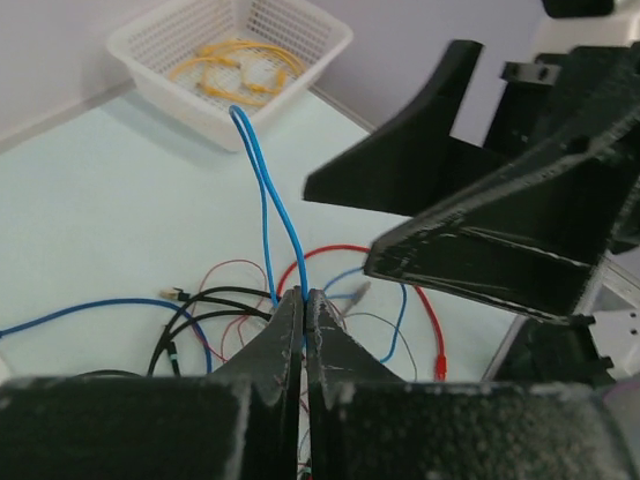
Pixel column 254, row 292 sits 58.0 cm from the camera.
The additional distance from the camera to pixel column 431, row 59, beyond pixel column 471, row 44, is 51.1 cm.
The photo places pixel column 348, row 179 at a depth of 24.6 cm.
